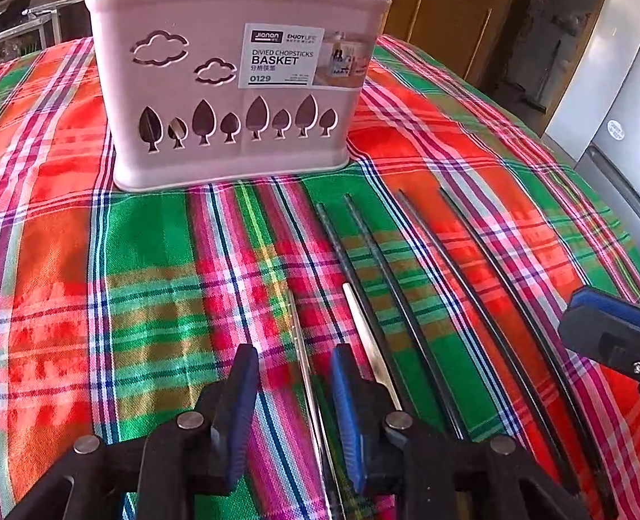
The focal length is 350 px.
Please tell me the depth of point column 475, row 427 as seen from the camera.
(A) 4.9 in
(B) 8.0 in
A
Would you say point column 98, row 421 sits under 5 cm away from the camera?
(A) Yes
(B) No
B
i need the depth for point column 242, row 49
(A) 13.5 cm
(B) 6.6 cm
A
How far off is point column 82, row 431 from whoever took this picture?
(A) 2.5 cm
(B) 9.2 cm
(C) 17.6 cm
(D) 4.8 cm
B
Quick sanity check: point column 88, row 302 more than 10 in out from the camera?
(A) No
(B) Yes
A
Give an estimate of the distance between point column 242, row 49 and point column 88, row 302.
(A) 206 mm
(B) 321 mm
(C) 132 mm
C
